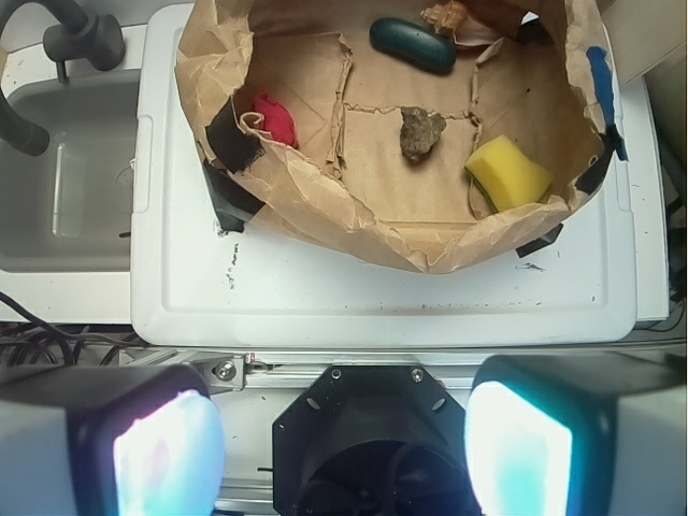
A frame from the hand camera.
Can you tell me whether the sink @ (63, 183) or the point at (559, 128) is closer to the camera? The point at (559, 128).
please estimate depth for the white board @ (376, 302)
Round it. Around 28 centimetres.
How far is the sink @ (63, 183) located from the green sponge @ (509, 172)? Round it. Around 44 centimetres.
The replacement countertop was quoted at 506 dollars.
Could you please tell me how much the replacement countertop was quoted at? The replacement countertop was quoted at 506 dollars.
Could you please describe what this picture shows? An open brown paper bag holding several small objects sits on a white surface beside a grey sink, with parts of a gripper visible at the bottom.
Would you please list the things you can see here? I can see a paper bag, a yellow sponge, a brown rock, a shell, a dark green rounded object, a crumpled red item, a grey sink and a faucet.
